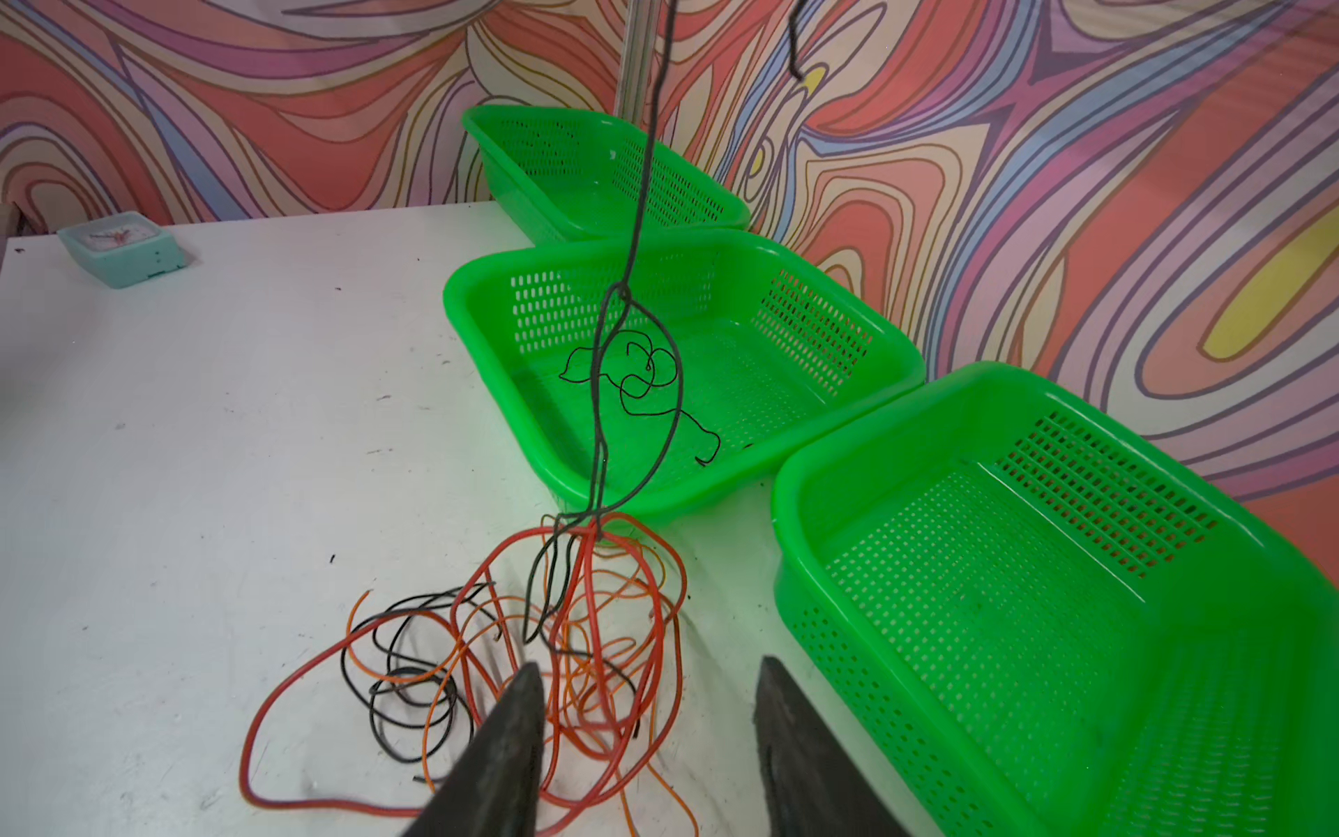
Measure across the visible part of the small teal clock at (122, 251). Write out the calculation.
Real size ≈ 6.8 cm
Endpoints: (111, 216), (134, 284)
Size in the image = sqrt((134 - 111)^2 + (284 - 216)^2) = 72 px
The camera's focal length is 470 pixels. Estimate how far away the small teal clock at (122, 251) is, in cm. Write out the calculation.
Distance = focal length * real size / size in the image = 470 * 6.8 / 72 = 44.4 cm
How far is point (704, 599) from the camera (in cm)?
32.7
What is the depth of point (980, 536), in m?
0.416
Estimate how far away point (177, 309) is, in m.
0.417
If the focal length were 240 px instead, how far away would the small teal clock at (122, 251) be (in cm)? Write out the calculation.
Distance = focal length * real size / size in the image = 240 * 6.8 / 72 = 22.7 cm
